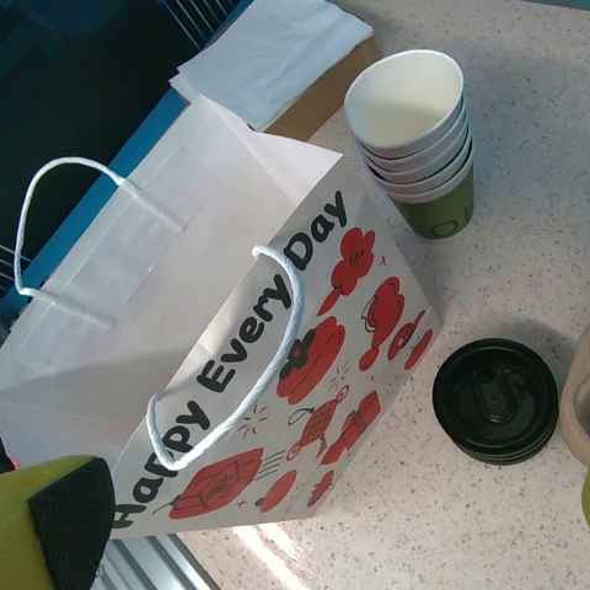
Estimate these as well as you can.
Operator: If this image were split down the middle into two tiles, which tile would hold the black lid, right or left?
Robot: right
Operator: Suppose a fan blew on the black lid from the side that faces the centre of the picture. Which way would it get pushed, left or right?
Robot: right
